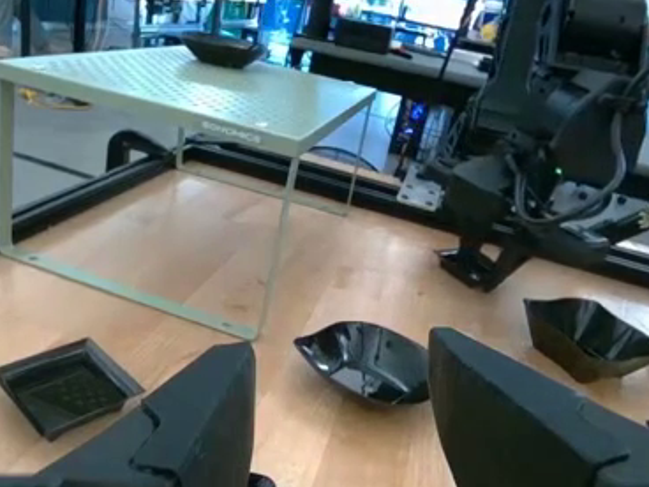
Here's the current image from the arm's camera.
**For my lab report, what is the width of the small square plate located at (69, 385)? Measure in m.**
0.058 m.

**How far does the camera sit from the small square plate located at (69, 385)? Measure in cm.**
32.6 cm.

